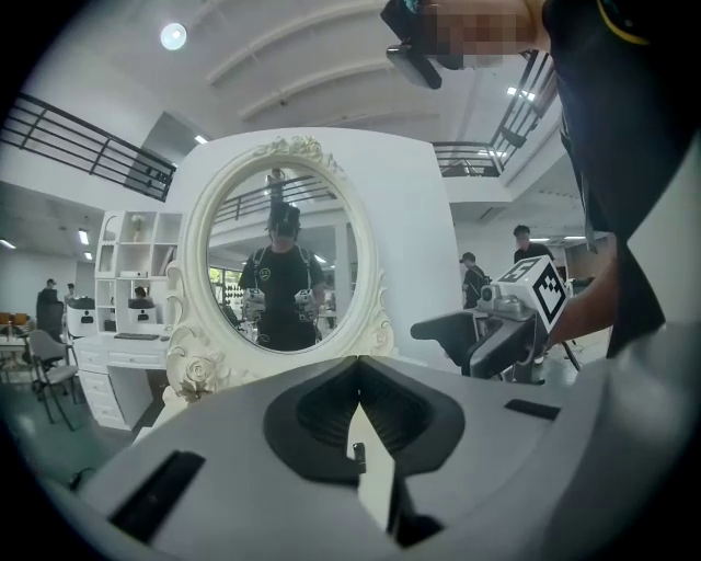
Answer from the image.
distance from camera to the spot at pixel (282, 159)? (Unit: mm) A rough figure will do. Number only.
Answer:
407
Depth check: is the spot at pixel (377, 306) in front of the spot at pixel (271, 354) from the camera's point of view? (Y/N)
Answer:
N
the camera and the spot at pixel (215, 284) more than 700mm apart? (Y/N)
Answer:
N
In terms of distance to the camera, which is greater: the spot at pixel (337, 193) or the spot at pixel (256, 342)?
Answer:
spot at pixel (337, 193)
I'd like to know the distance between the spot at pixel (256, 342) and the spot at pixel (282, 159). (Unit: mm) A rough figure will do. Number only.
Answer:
525
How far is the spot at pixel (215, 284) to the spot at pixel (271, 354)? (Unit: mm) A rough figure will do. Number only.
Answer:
223
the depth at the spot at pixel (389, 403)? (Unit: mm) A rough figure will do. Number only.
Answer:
75
